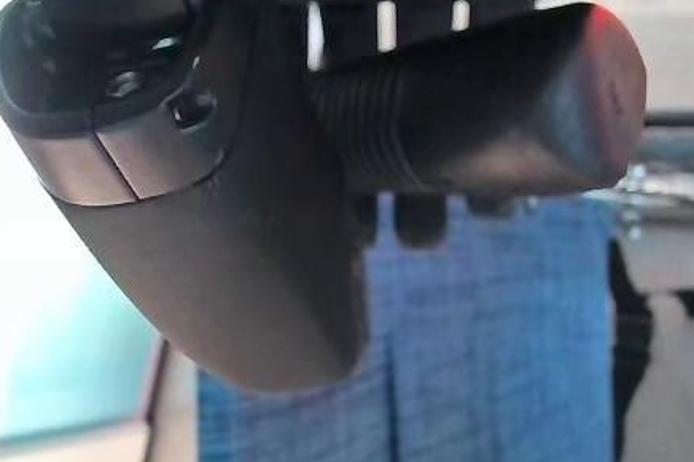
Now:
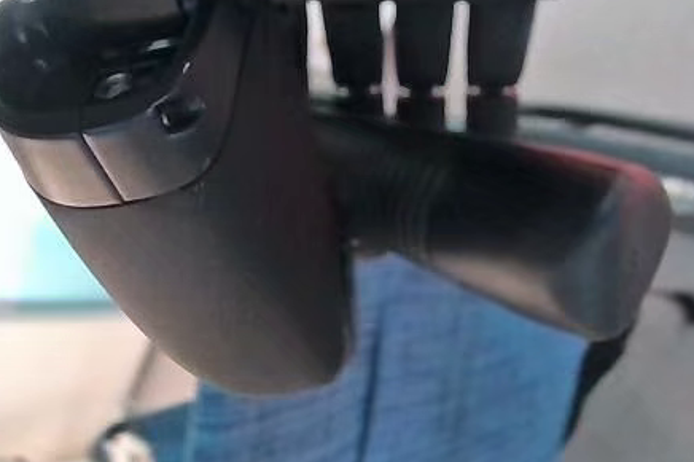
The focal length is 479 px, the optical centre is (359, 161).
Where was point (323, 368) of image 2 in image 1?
on the gripper
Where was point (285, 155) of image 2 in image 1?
on the gripper
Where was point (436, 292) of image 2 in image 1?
hidden
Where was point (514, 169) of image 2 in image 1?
moved
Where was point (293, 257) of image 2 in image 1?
on the gripper
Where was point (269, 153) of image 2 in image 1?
on the gripper
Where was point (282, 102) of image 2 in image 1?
on the gripper
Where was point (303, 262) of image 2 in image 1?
on the gripper
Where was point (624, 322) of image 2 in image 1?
on the gripper
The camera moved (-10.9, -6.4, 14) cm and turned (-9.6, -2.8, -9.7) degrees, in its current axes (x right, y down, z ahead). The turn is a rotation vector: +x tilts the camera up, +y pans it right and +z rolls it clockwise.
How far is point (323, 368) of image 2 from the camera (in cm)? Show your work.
In image 1: it moves with the camera, so can't triangulate
Depth ~ 9.7 cm
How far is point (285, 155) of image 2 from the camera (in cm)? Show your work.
In image 1: it moves with the camera, so can't triangulate
Depth ~ 7.2 cm
